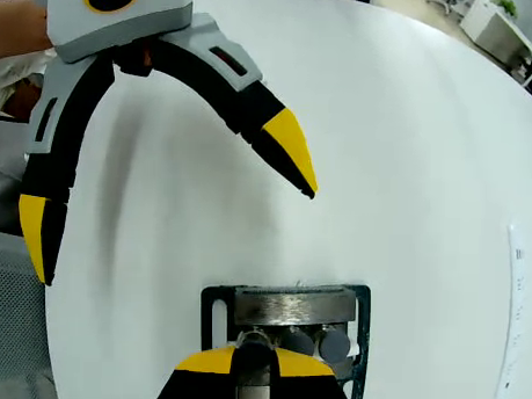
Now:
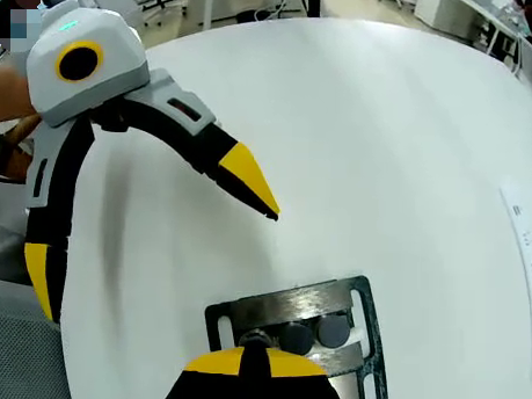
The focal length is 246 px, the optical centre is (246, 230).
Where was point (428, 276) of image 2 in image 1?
[426, 297]
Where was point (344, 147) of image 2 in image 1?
[375, 146]
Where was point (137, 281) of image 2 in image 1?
[133, 247]
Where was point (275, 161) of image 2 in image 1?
hidden
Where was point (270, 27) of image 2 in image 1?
[317, 0]
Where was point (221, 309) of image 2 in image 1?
[219, 292]
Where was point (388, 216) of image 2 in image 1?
[404, 228]
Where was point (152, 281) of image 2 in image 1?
[150, 249]
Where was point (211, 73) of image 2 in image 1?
[246, 34]
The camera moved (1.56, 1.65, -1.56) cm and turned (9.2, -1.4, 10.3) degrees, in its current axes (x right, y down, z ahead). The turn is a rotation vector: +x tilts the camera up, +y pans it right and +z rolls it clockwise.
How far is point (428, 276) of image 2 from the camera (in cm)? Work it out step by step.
In image 1: (426, 297)
Lens distortion: too large to triangulate
Depth by eye ≈ 18.4 cm
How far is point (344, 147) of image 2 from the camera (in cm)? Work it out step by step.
In image 1: (375, 146)
Lens distortion: too large to triangulate
Depth by eye ≈ 24.0 cm
